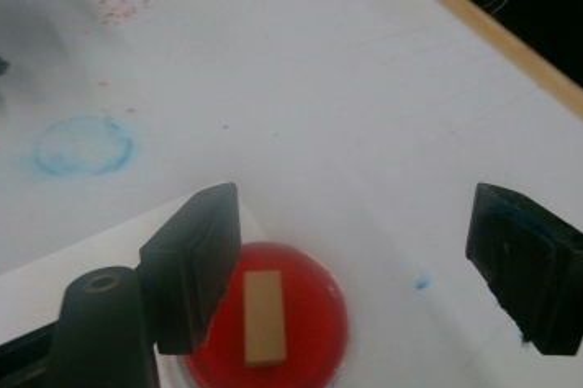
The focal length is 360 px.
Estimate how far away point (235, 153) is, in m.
0.224
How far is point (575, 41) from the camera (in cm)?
142.5
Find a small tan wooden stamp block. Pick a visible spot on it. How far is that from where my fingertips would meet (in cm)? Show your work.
Where the fingertips would meet: at (355, 217), depth ~ 11.2 cm
Small tan wooden stamp block: at (264, 318), depth ~ 13.7 cm
Ahead = object depth - fingertip depth = 13.7 - 11.2 = 2.5 cm
Right of the fingertips ~ -3.3 cm
Down from the fingertips ~ 4.1 cm
Total distance = sqrt(ahead**2 + right**2 + down**2) = sqrt(2.5**2 + (-3.3)**2 + 4.1**2) = 5.8 cm
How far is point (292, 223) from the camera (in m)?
0.206
